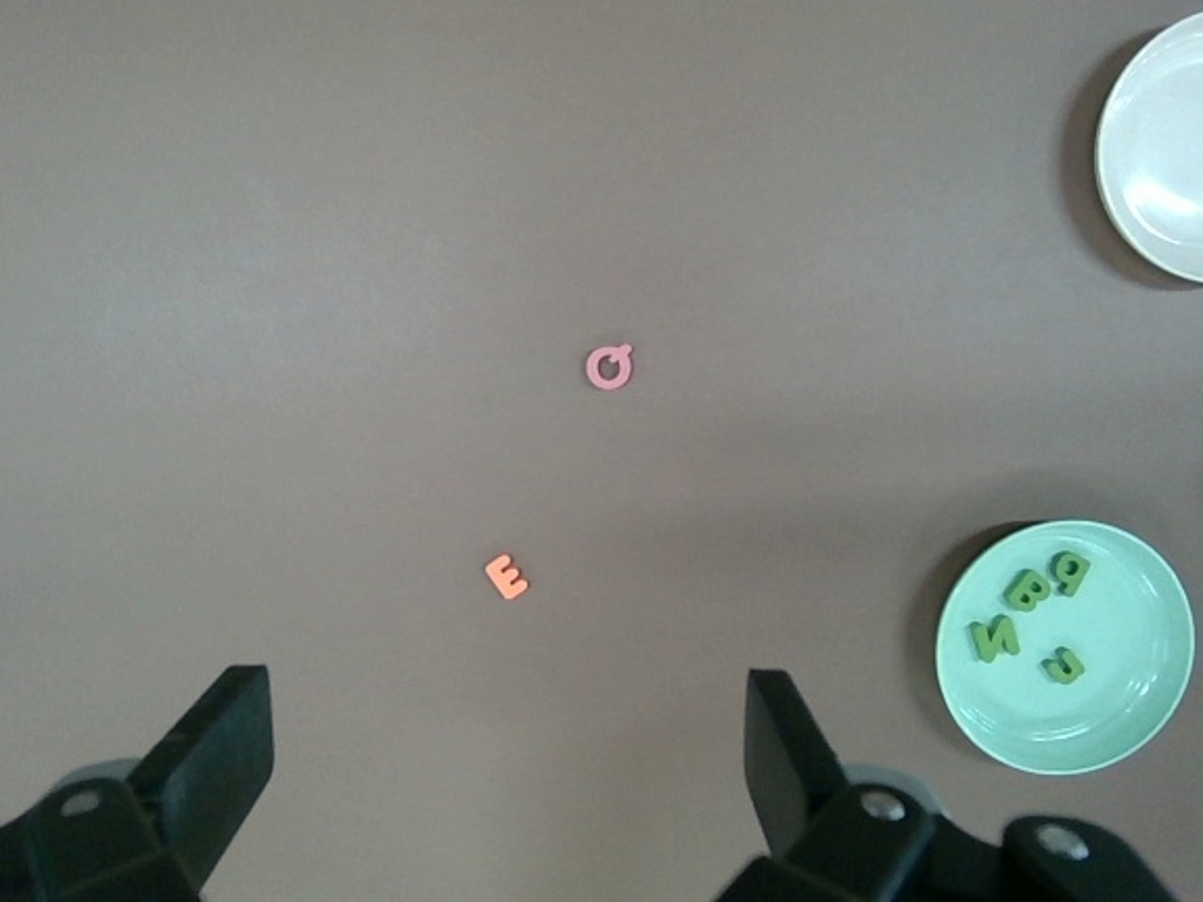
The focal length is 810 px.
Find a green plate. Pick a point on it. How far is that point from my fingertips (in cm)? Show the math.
Where the fingertips would meet: pixel (508, 715), depth ~ 16.4 cm
Green plate: pixel (1122, 712), depth ~ 63.3 cm
Ahead = object depth - fingertip depth = 63.3 - 16.4 = 46.9 cm
Right of the fingertips ~ 45.4 cm
Down from the fingertips ~ 17.7 cm
Distance = sqrt(ahead**2 + right**2 + down**2) = sqrt(46.9**2 + 45.4**2 + 17.7**2) = 67.6 cm
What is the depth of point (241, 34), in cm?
59.6
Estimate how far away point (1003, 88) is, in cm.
60.8
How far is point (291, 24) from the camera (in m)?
0.596
